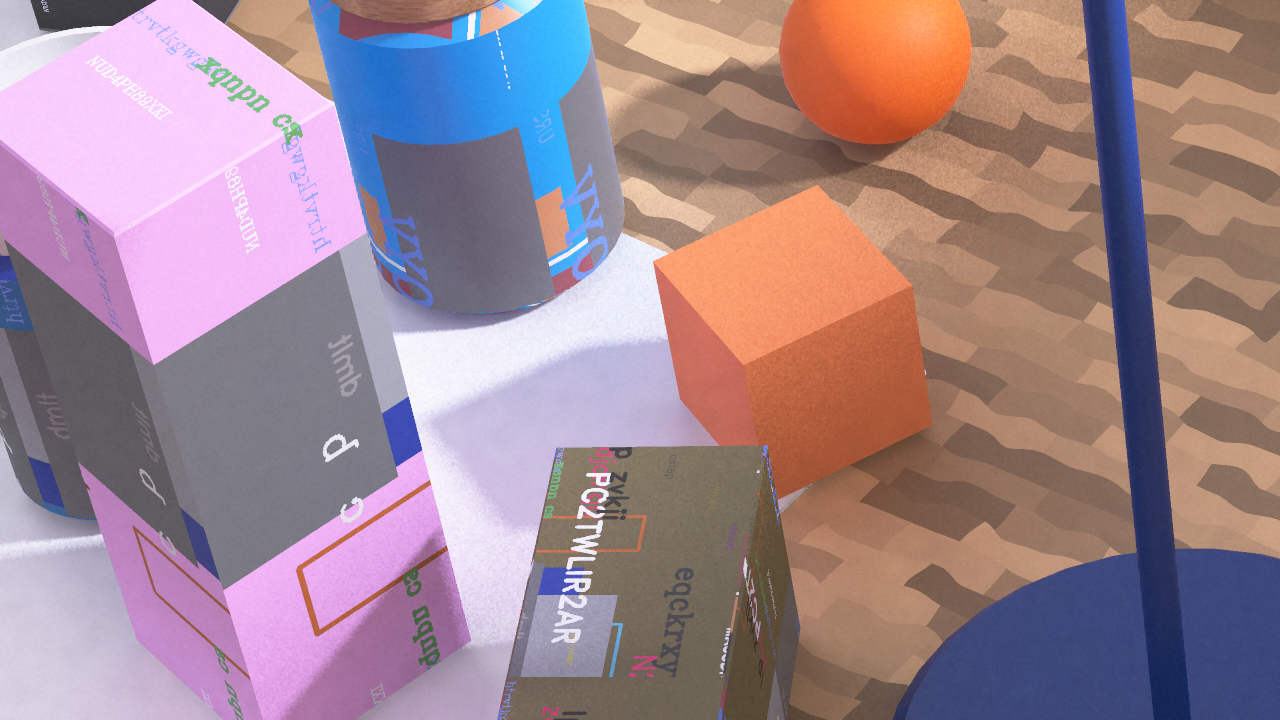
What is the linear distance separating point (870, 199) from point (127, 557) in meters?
0.275

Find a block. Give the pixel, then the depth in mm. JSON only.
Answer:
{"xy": [795, 339], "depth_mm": 1206}

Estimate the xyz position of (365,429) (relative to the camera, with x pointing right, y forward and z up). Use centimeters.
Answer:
(-7.3, 114.6, -1.9)

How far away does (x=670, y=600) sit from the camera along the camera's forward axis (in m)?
1.113

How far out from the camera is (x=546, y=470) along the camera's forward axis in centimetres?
126.3

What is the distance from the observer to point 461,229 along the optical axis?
128.7 centimetres

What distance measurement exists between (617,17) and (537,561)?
33.5 centimetres

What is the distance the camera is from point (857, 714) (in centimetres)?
117.5

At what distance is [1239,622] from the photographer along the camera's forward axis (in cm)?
115.4

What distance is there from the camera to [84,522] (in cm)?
127.6

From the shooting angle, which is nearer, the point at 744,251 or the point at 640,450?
the point at 640,450

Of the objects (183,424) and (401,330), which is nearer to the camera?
(183,424)

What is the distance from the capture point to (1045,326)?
4.194ft

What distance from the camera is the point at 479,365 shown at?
4.270 ft

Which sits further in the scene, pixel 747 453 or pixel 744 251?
pixel 744 251

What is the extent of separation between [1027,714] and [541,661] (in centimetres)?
13.5

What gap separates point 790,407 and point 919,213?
0.420 feet

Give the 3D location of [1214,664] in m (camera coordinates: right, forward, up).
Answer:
(0.153, 1.144, -0.081)
